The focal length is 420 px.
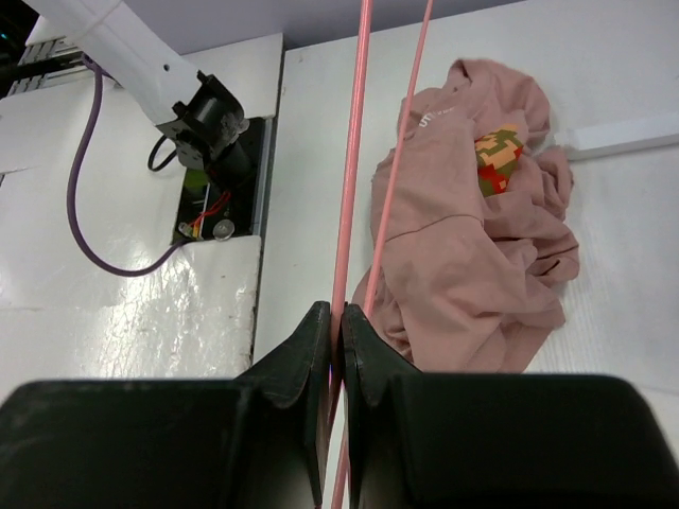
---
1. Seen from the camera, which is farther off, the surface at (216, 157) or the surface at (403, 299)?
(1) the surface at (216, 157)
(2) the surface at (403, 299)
1
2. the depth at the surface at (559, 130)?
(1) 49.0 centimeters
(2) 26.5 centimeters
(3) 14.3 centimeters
1
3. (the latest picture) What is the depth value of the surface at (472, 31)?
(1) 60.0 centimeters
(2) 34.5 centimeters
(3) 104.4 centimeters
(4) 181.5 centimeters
1
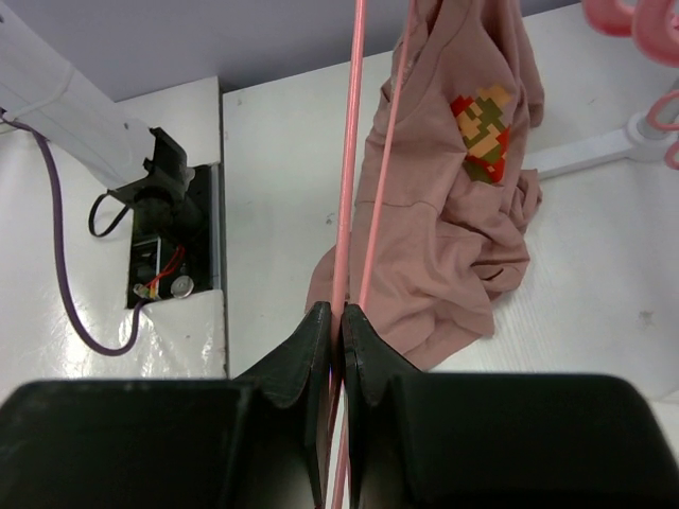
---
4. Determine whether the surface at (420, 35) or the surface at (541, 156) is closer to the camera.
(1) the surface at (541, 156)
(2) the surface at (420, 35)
2
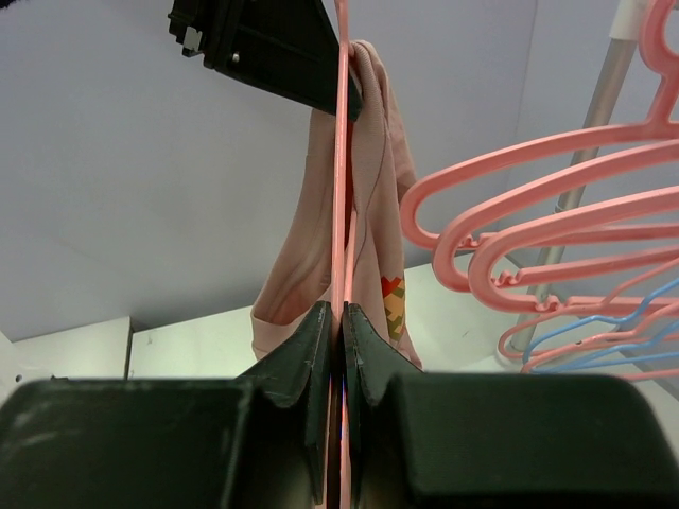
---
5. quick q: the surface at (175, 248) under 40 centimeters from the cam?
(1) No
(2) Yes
1
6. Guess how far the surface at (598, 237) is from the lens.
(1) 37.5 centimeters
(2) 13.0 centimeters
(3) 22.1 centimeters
1
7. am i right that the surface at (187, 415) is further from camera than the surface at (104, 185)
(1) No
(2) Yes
1
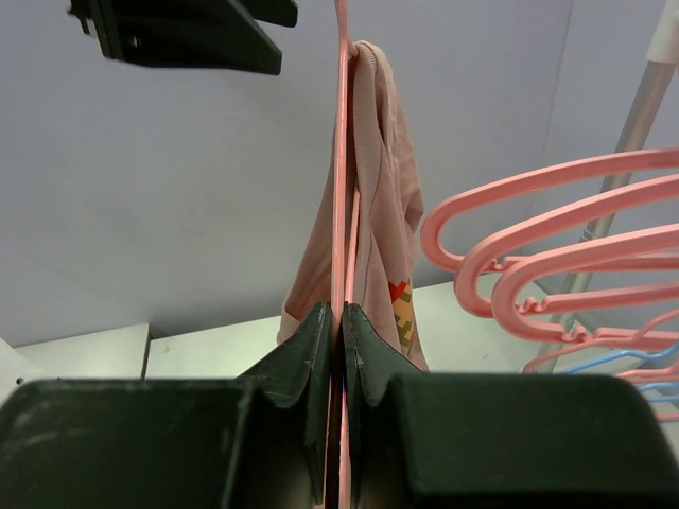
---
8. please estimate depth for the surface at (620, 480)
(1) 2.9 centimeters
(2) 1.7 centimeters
1
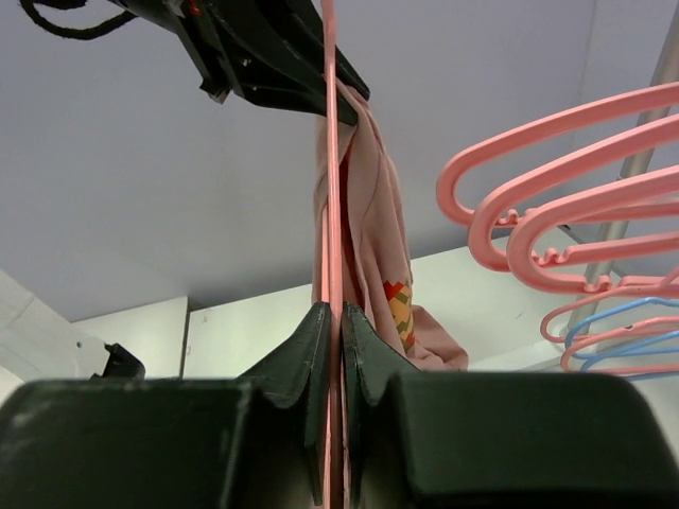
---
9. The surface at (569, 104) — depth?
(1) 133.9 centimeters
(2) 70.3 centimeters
2
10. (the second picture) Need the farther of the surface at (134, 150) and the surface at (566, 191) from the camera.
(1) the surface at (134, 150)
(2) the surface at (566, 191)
2
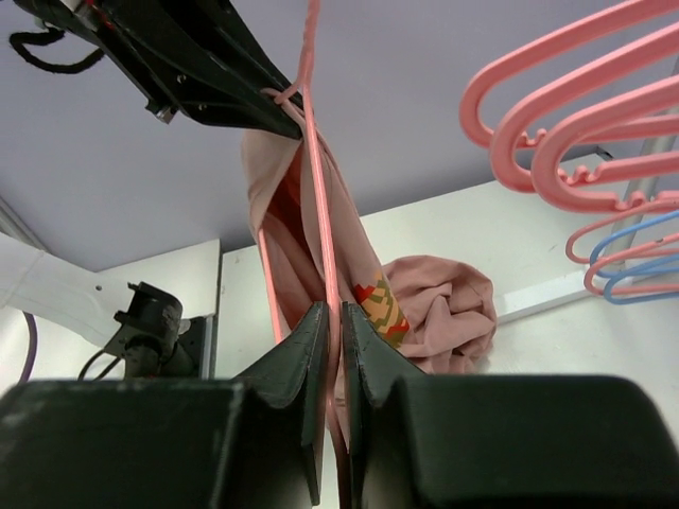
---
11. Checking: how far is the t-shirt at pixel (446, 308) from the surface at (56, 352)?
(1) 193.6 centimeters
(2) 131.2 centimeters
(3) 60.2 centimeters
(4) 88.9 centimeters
3
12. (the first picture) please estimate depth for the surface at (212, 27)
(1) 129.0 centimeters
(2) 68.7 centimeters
2
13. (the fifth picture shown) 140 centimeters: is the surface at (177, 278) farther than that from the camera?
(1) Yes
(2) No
2
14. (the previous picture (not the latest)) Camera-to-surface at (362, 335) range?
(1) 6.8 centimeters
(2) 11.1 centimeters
2
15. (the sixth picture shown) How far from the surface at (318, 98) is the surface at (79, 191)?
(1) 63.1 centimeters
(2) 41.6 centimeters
2
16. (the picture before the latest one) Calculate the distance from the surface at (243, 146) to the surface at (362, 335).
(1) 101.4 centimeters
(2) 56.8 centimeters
2
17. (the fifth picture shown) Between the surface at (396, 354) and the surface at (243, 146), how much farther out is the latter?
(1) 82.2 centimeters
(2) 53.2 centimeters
2
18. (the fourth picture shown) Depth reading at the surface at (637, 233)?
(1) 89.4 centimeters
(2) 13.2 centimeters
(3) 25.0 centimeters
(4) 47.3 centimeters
3
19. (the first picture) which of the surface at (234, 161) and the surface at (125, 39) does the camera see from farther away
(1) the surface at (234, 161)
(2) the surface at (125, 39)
1
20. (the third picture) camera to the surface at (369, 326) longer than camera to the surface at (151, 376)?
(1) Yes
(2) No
2
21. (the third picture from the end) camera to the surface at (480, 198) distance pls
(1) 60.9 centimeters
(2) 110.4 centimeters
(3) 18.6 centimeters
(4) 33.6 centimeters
4
